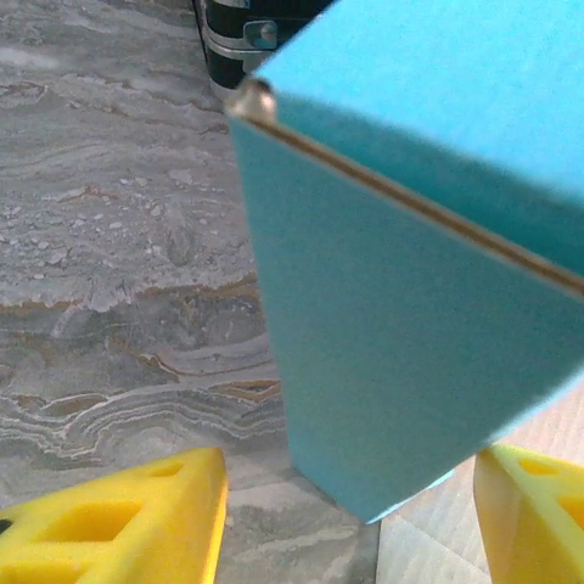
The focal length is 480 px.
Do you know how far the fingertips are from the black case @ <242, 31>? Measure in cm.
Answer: The black case @ <242, 31> sits 17.1cm from the gripper's fingertips.
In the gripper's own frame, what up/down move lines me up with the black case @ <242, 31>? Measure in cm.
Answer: The gripper's vertical error to the black case @ <242, 31>, expressed in its own frame, is 8.4cm up.
